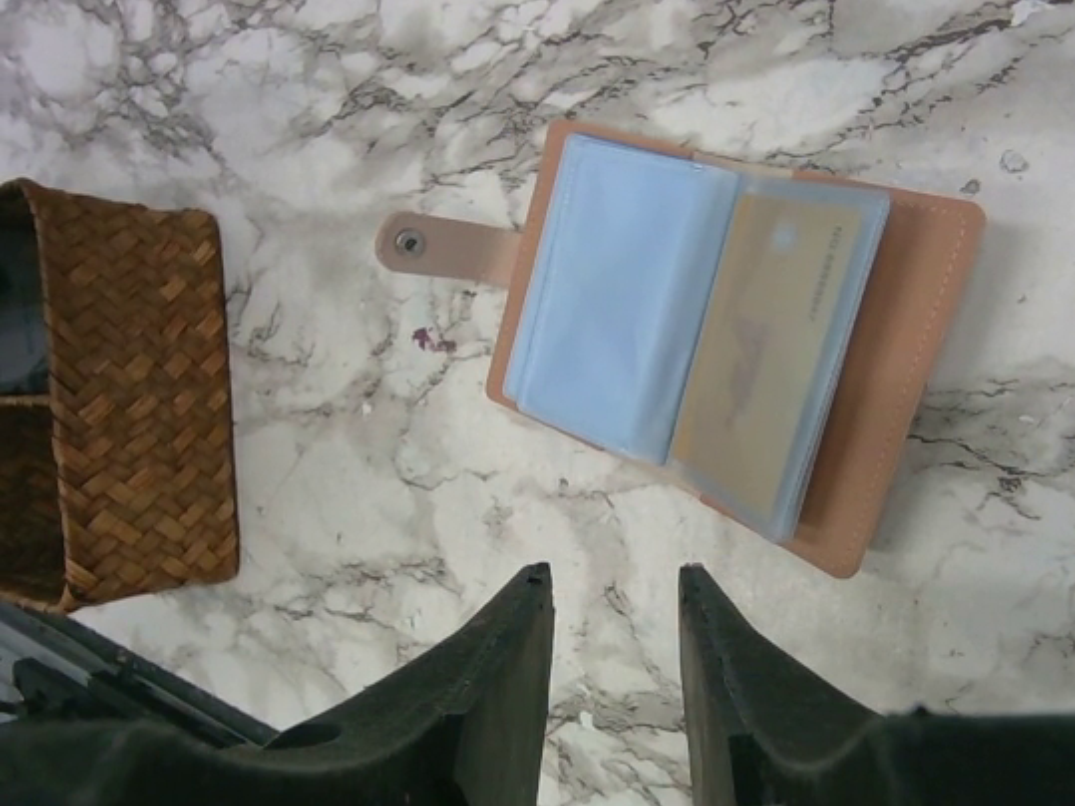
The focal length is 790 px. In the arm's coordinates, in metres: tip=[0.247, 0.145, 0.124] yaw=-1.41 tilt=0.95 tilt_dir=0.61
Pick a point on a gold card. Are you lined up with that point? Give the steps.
Gold card: at (786, 254)
Where the gripper would land, going straight down: (775, 536)
Error right in the image: about 0.002 m
Error up in the image: about 0.078 m
Image right, in the arm's axes = (cos(yaw), sin(yaw)) = (cos(-1.41), sin(-1.41)) = (0.160, -0.987)
Image up, in the arm's axes = (-sin(yaw), cos(yaw)) = (0.987, 0.160)
Move = error right * image right + error up * image up = 0.002 * (0.160, -0.987) + 0.078 * (0.987, 0.160) = (0.077, 0.011) m
New position = tip + move = (0.247, 0.145) + (0.077, 0.011) = (0.324, 0.156) m
Length of the move = sqrt(0.077^2 + 0.011^2) = 0.078 m
Lined up (within 0.02 m)? 0.078 >= 0.02, so no
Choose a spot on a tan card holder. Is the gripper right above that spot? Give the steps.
Tan card holder: at (924, 264)
Where the gripper would land, going straight down: (775, 536)
Error right in the image: about 0.040 m
Error up in the image: about 0.070 m
Image right, in the arm's axes = (cos(yaw), sin(yaw)) = (cos(-1.41), sin(-1.41)) = (0.160, -0.987)
Image up, in the arm's axes = (-sin(yaw), cos(yaw)) = (0.987, 0.160)
Move = error right * image right + error up * image up = 0.040 * (0.160, -0.987) + 0.070 * (0.987, 0.160) = (0.075, -0.028) m
New position = tip + move = (0.247, 0.145) + (0.075, -0.028) = (0.322, 0.117) m
Length of the move = sqrt(0.075^2 + (-0.028)^2) = 0.080 m
Lined up (within 0.02 m)? 0.080 >= 0.02, so no
